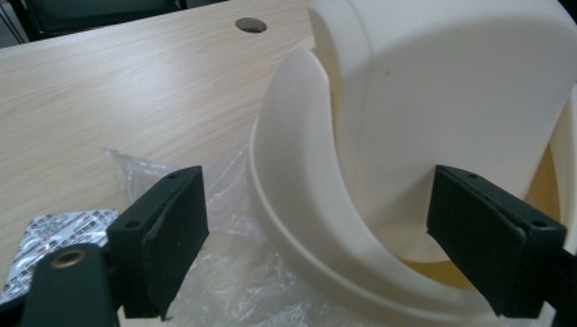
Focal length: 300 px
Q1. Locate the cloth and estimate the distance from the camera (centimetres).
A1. I'd need a view that shows the cloth, and this one doesn't.

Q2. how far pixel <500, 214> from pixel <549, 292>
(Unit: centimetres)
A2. 1.8 centimeters

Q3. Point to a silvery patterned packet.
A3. <52, 236>

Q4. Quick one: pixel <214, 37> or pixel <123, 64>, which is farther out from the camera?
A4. Pixel <214, 37>

